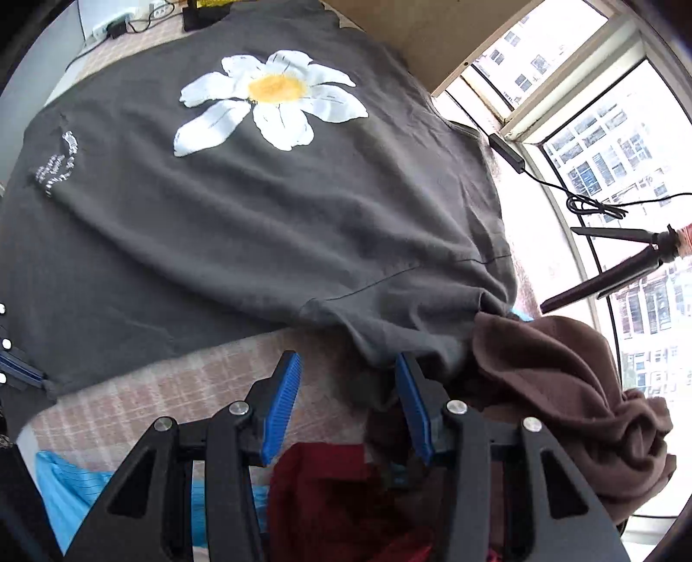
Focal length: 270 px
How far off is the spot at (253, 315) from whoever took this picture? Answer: Around 0.149 metres
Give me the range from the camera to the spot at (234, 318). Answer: Around 0.147 metres
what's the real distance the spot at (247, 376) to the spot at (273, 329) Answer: Around 0.032 metres
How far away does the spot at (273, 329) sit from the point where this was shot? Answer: Around 0.152 metres
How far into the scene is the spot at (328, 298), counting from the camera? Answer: Around 0.159 metres
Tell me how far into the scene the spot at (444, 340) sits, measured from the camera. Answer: Around 0.151 metres
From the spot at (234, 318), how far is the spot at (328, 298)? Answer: Around 0.058 metres
